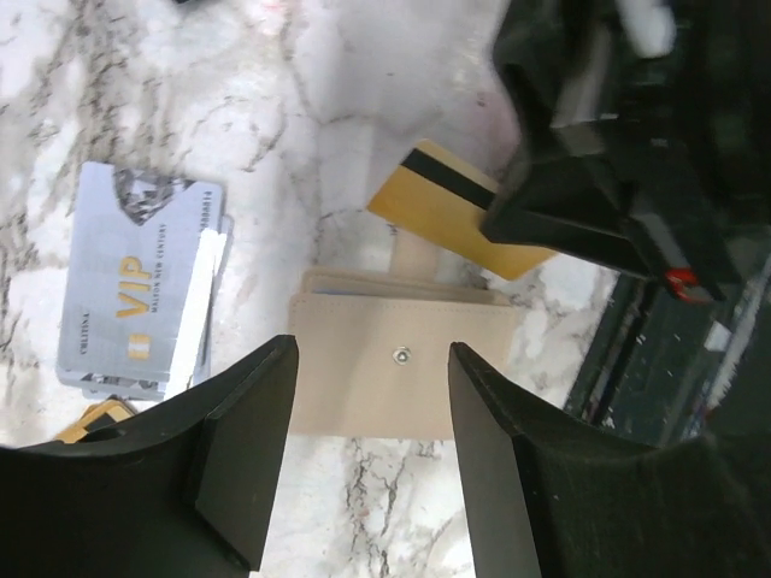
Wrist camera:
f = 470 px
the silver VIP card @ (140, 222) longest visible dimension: 90 millimeters
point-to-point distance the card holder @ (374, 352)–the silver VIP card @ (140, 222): 112 millimeters
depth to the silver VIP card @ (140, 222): 194 millimeters
